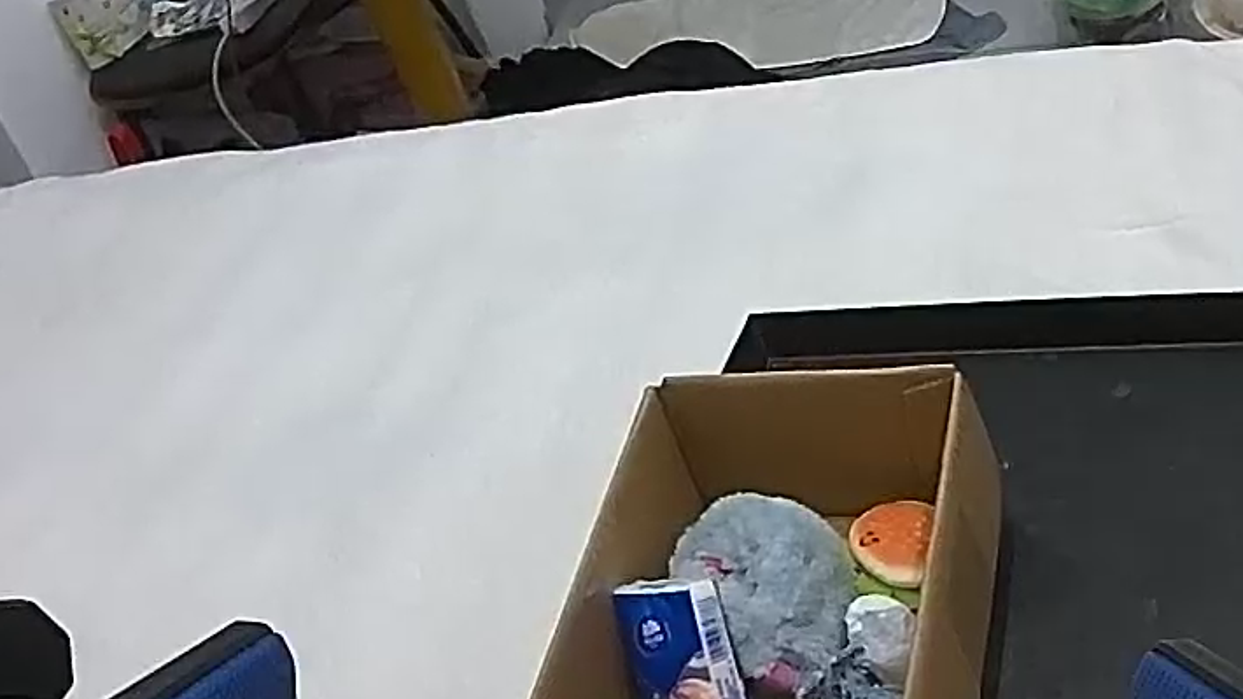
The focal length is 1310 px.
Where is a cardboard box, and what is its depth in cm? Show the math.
Position in the image: (842, 442)
Opposite edges: (577, 577), (989, 621)
Size in pixels = sqrt((989 - 577)^2 + (621 - 577)^2) = 414 px
Actual size ≈ 16.8 cm
Depth = focal length * actual size / size in pixels = 1310 * 16.8 / 414 = 53.2 cm
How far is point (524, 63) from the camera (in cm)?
207.0
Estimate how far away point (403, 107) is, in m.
1.653
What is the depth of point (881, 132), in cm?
91.0
